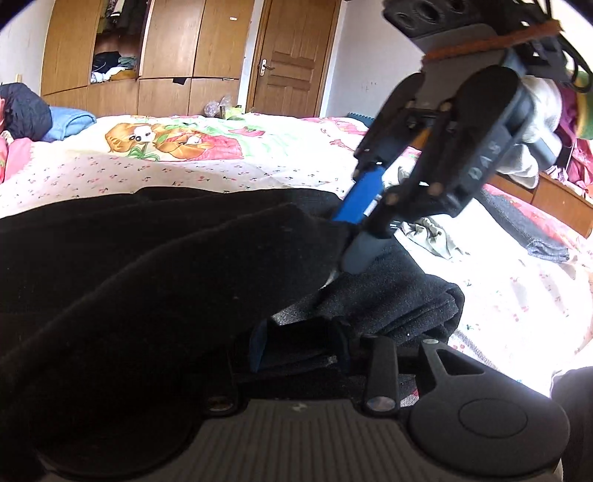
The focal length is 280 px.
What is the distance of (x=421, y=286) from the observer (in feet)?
0.535

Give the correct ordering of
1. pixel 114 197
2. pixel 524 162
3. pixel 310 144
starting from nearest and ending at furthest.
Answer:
pixel 524 162 < pixel 114 197 < pixel 310 144

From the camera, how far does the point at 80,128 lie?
1.930 feet

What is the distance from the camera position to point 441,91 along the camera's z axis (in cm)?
12.5

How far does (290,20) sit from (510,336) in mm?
3269

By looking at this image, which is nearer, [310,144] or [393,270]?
[393,270]

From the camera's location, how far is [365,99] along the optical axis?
2.471 metres

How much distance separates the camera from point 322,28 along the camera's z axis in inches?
92.78

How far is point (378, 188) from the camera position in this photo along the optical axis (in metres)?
0.176

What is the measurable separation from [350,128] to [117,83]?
5.709 feet

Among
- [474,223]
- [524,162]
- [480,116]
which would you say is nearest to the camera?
[480,116]

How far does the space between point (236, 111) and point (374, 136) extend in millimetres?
2063

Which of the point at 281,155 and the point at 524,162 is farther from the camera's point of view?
the point at 281,155

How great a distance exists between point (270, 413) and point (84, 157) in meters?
0.504

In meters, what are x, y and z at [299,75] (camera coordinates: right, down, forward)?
(0.010, -2.025, 2.610)

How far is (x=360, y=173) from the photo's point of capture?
179mm

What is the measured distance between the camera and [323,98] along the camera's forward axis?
294.0 centimetres

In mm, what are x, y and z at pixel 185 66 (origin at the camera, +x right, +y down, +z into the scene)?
(-855, -1449, 1608)

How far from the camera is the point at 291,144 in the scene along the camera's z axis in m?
0.618

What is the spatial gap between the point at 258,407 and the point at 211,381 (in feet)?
0.058

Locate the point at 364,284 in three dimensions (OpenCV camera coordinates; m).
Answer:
(0.041, 0.017, 0.167)

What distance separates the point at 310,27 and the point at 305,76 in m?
0.635

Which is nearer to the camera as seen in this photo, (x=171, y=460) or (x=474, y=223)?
(x=171, y=460)
